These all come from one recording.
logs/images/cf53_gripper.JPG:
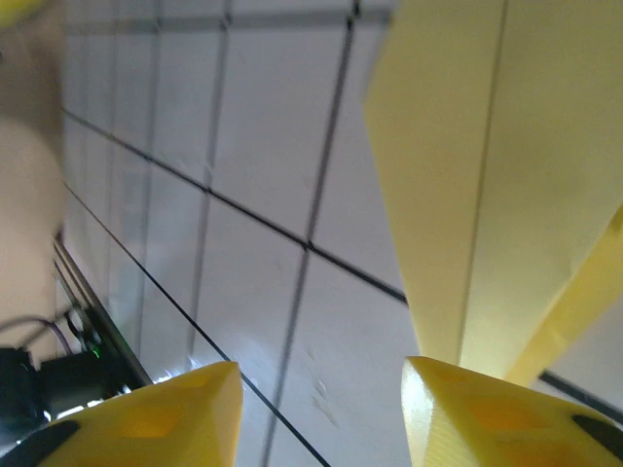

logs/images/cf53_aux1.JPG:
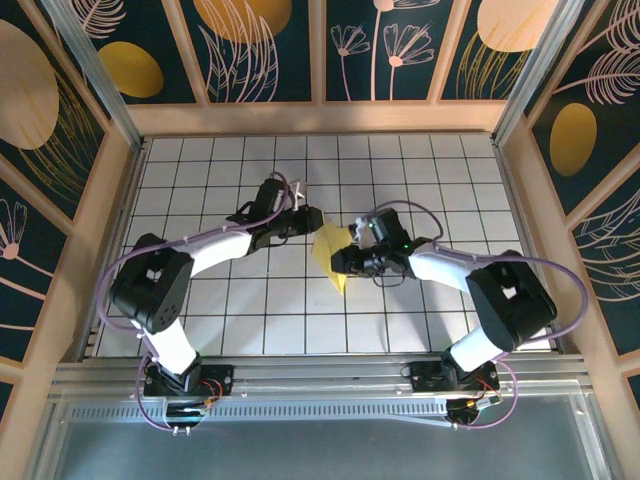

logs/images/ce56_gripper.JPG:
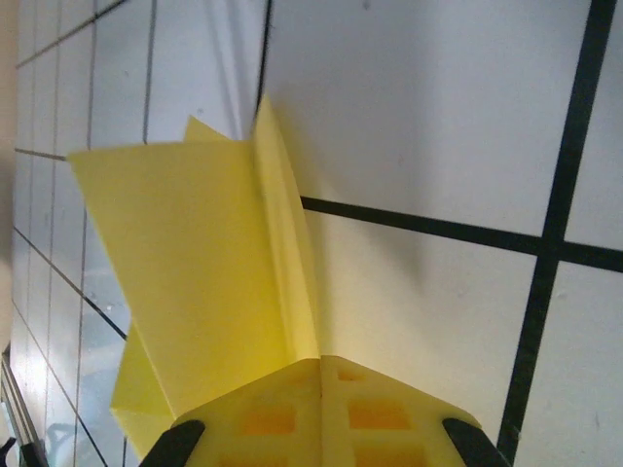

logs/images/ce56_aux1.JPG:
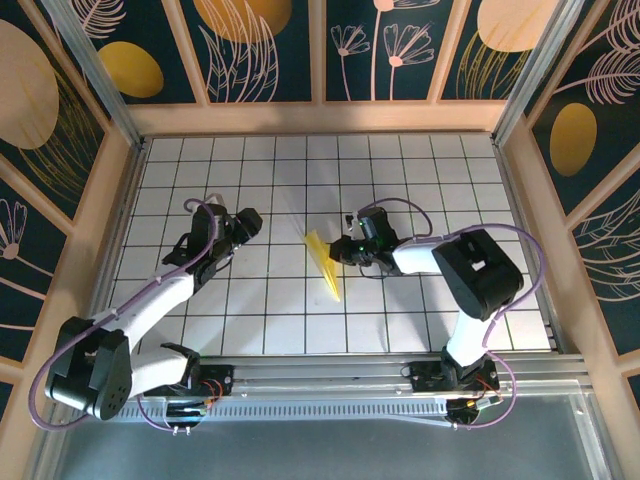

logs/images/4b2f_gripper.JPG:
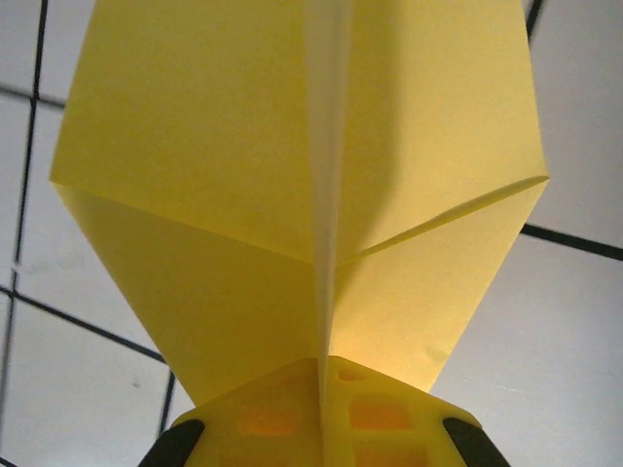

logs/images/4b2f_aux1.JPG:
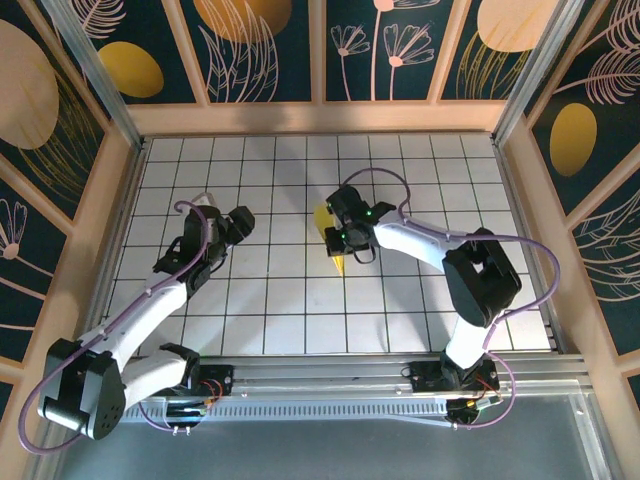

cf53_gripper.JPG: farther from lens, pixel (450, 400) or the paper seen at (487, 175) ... the paper seen at (487, 175)
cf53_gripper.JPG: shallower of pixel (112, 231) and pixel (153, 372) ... pixel (153, 372)
